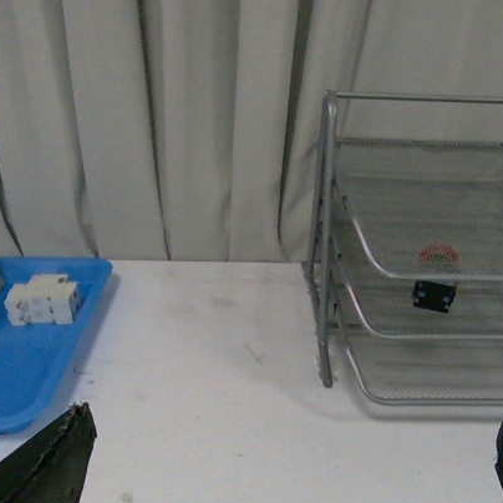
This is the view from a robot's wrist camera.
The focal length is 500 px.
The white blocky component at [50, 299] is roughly three inches across.
